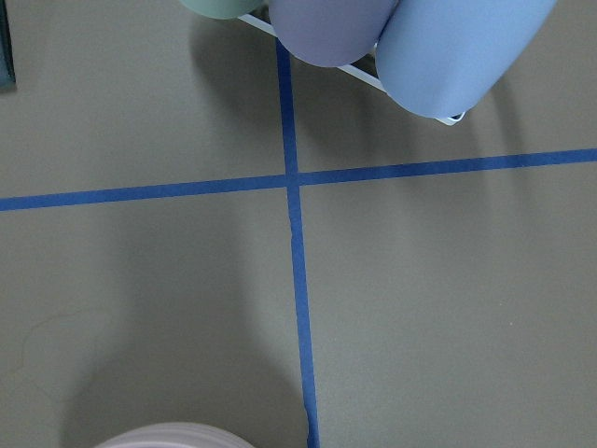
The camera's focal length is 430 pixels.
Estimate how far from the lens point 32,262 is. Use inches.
Close to 13.6 inches.
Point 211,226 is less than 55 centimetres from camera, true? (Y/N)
Y
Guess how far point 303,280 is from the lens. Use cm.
Looks like 34.2 centimetres.
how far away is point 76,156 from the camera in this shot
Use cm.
I'd estimate 34.4 centimetres.
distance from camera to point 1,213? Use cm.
The depth is 34.6 centimetres.
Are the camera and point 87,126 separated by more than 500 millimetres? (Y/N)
N
